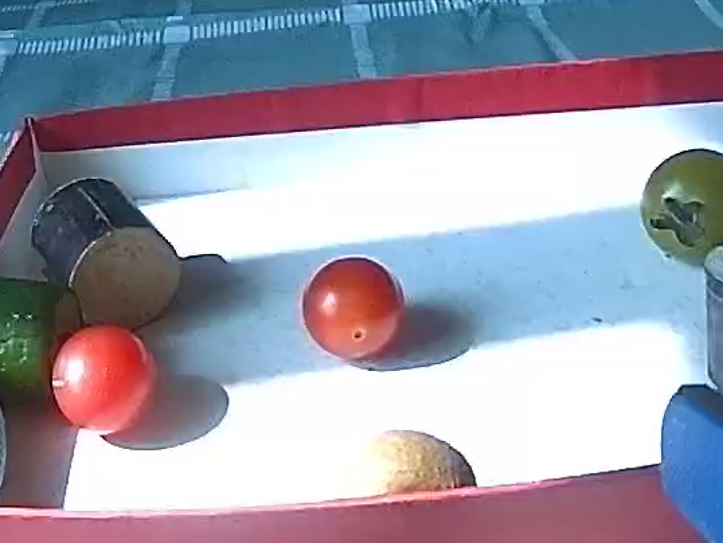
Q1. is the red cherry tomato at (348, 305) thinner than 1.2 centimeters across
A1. No.

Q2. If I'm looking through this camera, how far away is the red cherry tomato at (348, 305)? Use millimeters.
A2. Around 252 millimeters.

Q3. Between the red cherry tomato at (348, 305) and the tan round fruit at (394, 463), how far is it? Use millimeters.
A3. Around 62 millimeters.

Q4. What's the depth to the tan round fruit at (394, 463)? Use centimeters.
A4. Around 19.5 centimeters.

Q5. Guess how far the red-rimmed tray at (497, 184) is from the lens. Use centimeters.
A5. Around 33.8 centimeters.

